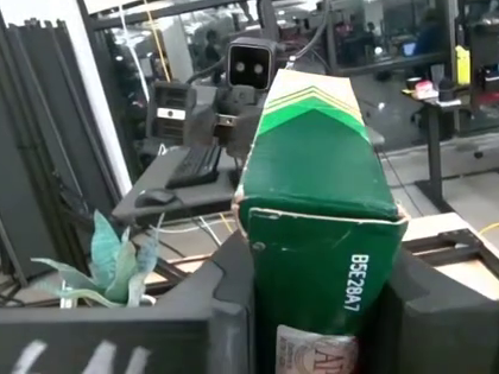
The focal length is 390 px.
Input: up or down, tool frame, gripper line to the green-and-yellow cardboard crayon box at (319, 208), how far
(in inches) Return JSON. Count down as positive.
Output: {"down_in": -1.0}
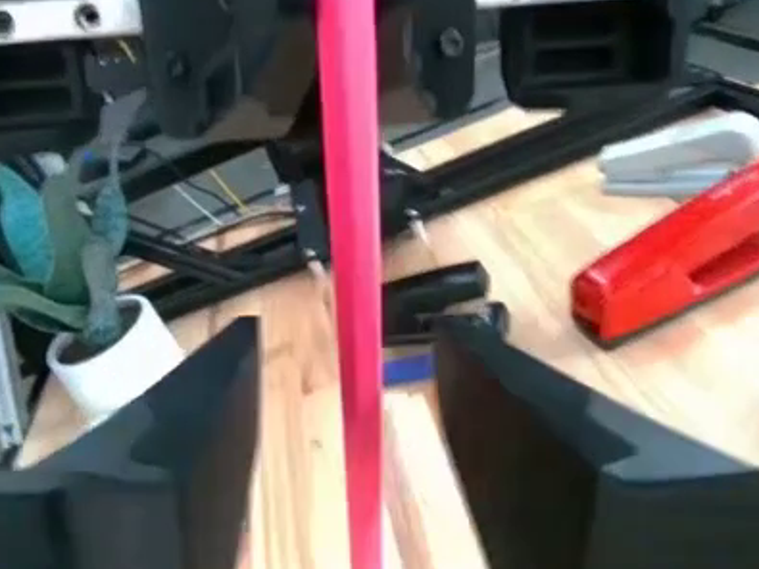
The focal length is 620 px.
Input: up or down, tool frame, gripper line to the pink stick at (342, 175), how far
(in inches) Return JSON. Positive means down.
Output: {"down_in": -1.3}
